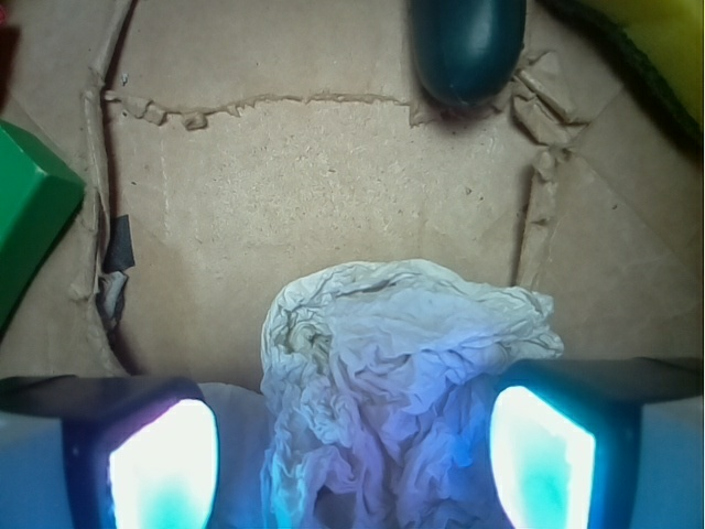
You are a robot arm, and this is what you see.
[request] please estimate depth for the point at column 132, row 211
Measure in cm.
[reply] The camera is 9.1cm from the point at column 132, row 211.
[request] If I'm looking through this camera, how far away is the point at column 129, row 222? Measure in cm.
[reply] Roughly 9.1cm from the viewpoint.
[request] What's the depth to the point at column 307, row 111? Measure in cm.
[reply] It's 8.9cm away.
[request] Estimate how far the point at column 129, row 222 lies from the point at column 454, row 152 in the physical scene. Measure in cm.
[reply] Around 8.3cm.
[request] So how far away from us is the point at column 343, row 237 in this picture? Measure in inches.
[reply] That's 3.5in.
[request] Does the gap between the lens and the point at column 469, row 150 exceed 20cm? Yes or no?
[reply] no
